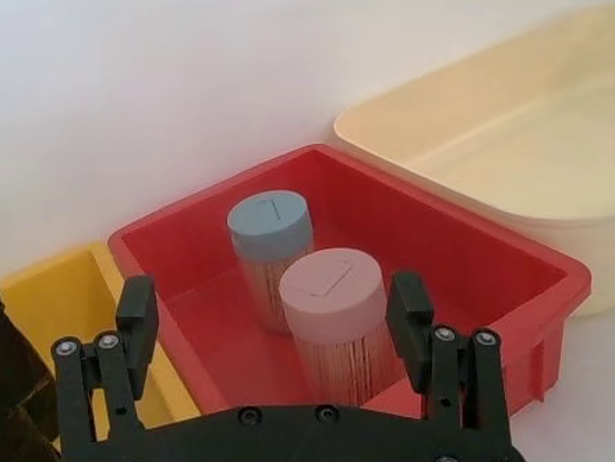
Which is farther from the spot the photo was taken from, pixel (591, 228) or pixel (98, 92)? Pixel (98, 92)
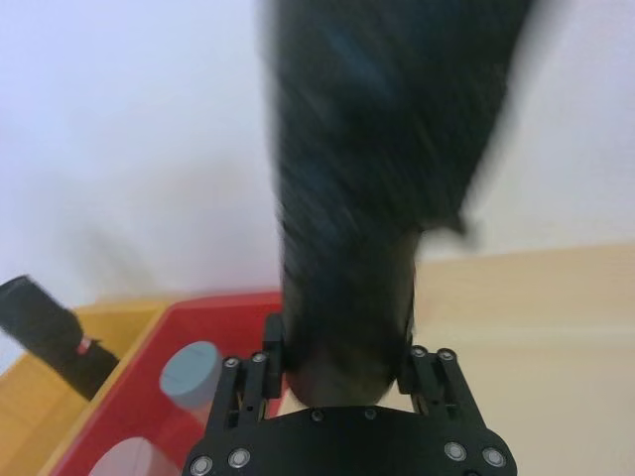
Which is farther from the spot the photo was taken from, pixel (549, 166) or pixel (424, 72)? Pixel (549, 166)
